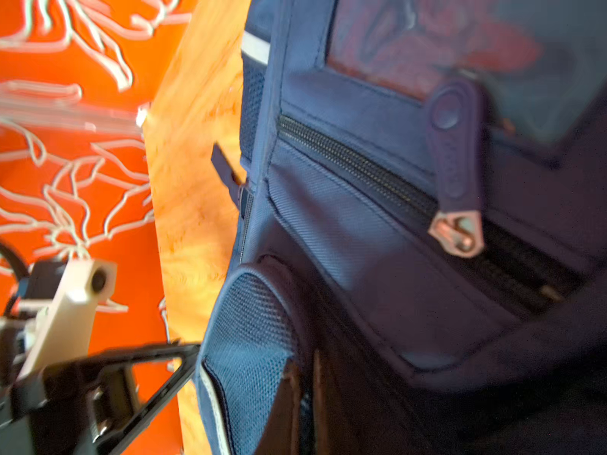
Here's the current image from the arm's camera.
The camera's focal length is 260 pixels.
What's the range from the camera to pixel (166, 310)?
0.636 m, roughly.

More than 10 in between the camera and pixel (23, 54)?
yep

